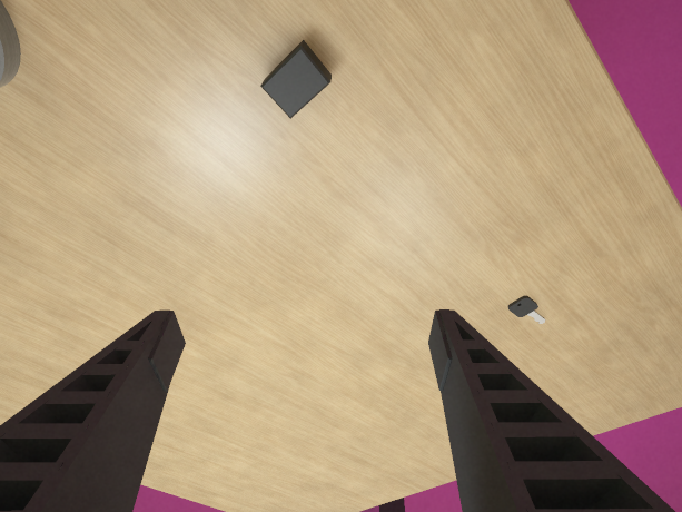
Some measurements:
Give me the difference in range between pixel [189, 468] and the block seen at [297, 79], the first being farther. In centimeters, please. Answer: 44.7 cm.
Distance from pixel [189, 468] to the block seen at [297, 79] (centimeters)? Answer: Looks like 71.9 cm.
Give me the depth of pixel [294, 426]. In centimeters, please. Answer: About 60.5 cm.
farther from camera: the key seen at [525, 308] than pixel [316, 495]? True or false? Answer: false
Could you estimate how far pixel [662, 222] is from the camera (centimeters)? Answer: That's 35.5 cm.
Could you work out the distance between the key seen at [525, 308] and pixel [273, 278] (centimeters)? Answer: Straight line: 27.3 cm.
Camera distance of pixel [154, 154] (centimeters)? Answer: Estimated at 32.2 cm.
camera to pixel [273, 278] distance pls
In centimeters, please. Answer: It's 40.8 cm away.
